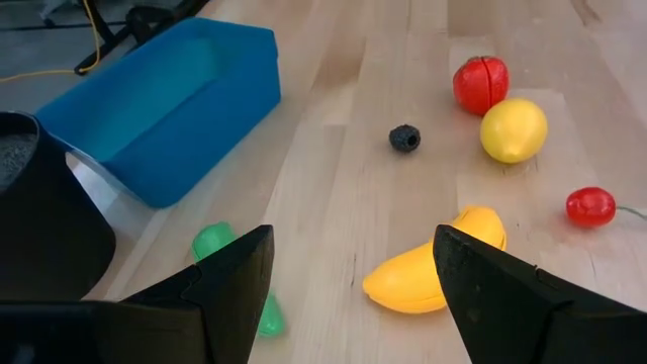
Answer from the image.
Tapping the lumpy green pea pod located at (216, 236) on its right edge sends it which way, toward the centre or away from the centre of the image?
Answer:
Away from the centre.
To put the lumpy green pea pod located at (216, 236) dead centre, is aiming the camera a bit more to the left the correct fix?
Answer:
Yes.
Should a planner that only sees the left half of the picture be able to grasp the dark round plant pot located at (57, 234)?
Answer:
Yes.
